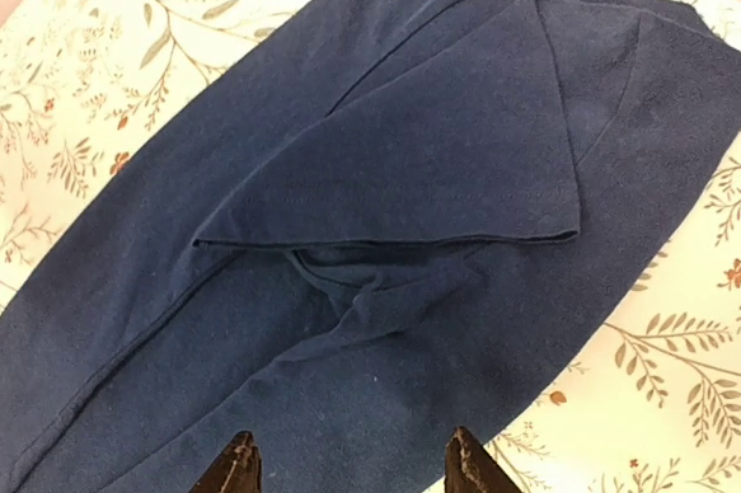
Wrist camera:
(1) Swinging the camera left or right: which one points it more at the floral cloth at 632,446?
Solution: right
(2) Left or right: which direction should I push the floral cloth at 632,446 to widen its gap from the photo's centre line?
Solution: right
